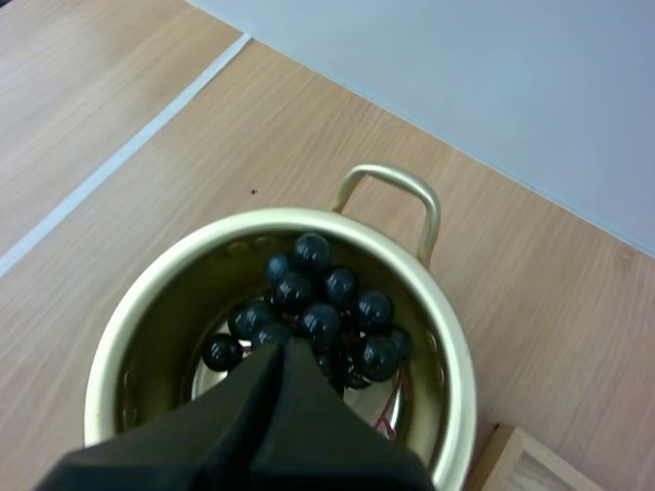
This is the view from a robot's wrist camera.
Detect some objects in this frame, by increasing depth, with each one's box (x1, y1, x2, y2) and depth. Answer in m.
dark grape bunch: [202, 233, 412, 395], 0.184 m
gold metal pot: [84, 164, 476, 491], 0.190 m
wooden box: [467, 426, 603, 491], 0.193 m

